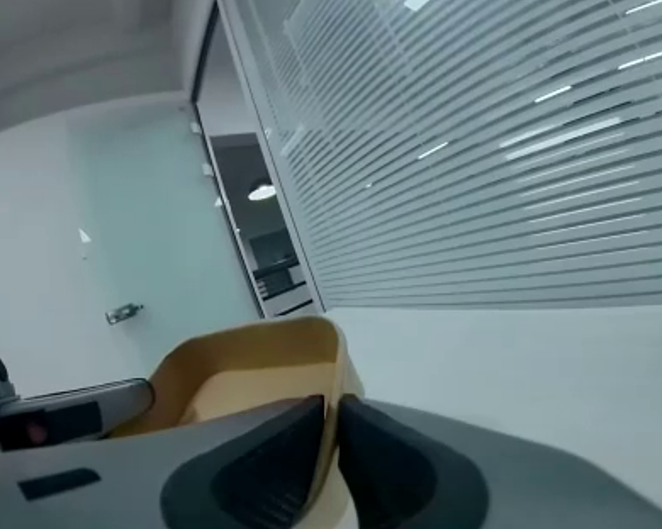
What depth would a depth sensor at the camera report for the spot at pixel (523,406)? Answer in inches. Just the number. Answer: 7.5
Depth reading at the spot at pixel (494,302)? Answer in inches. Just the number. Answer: 16.2
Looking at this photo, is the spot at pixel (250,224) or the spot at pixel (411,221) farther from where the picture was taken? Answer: spot at pixel (250,224)
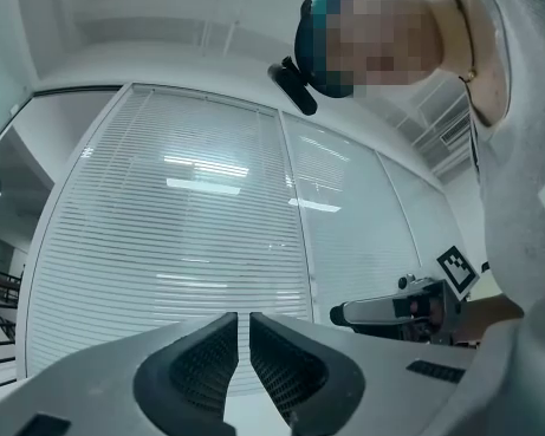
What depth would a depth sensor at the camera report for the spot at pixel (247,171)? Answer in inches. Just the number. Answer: 34.5
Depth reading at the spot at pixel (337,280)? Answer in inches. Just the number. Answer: 31.4
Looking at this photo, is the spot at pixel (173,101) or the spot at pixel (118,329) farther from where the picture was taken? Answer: spot at pixel (173,101)
